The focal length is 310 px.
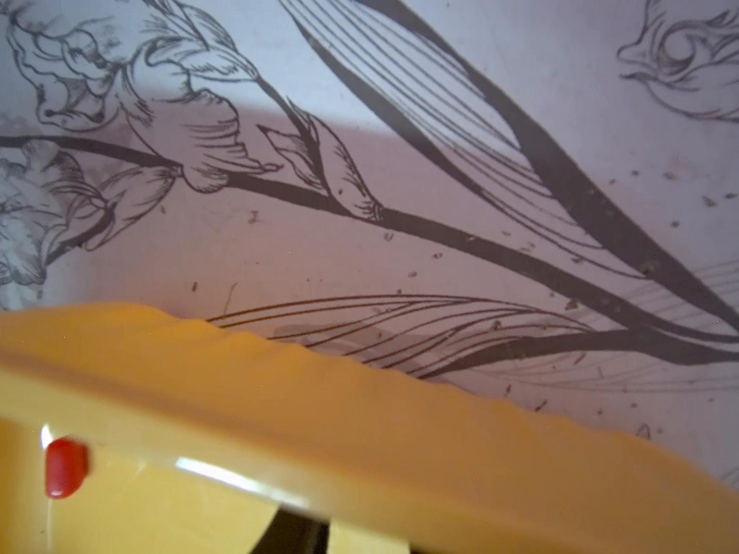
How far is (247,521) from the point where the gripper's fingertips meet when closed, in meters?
0.052

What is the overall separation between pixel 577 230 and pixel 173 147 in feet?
0.427

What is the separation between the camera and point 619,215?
3.54 inches

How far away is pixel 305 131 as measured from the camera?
0.321 feet

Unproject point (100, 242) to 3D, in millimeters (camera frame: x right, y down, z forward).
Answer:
(-94, -11, 109)

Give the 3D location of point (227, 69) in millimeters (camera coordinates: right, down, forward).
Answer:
(-46, -62, 99)

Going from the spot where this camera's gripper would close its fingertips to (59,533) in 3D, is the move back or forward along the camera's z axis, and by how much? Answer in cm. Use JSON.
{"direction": "forward", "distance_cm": 2.0}

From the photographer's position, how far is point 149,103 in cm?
10.3

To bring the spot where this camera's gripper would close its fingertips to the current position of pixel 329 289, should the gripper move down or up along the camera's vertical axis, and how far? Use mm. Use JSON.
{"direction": "up", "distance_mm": 45}

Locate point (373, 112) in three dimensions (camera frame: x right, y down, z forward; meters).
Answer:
(0.001, -0.047, 0.095)

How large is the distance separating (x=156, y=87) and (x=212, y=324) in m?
0.075

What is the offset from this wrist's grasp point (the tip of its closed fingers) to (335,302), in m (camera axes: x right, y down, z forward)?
(-0.012, -0.041, 0.005)

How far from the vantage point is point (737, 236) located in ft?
0.286

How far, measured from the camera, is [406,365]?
10.0 centimetres

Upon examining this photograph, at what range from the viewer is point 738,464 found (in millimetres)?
92

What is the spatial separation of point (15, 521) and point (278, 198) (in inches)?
5.75

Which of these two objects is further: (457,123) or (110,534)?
(110,534)

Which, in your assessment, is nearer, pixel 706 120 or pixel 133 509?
pixel 706 120

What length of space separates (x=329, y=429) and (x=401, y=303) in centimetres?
4.3

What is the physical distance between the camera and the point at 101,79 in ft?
0.341

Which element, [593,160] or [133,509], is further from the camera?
[133,509]

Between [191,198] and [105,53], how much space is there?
0.054 m

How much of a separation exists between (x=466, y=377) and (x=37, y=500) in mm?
159

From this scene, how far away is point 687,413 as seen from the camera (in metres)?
0.092

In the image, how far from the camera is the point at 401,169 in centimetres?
9.6
